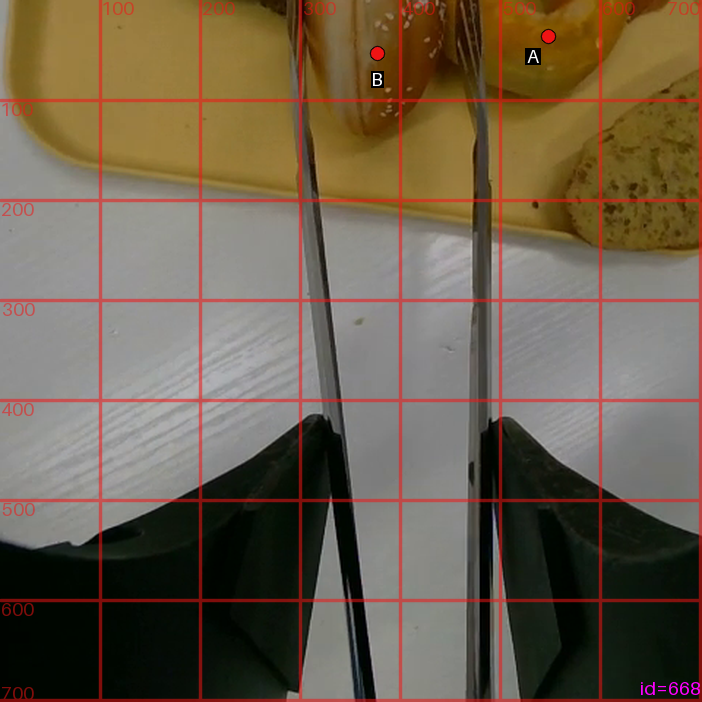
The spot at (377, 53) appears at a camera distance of 19.1 cm.
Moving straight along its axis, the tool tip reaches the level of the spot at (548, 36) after 14.1 cm.
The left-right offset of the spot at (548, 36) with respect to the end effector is 4.8 cm to the right.
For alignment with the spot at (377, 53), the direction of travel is left.
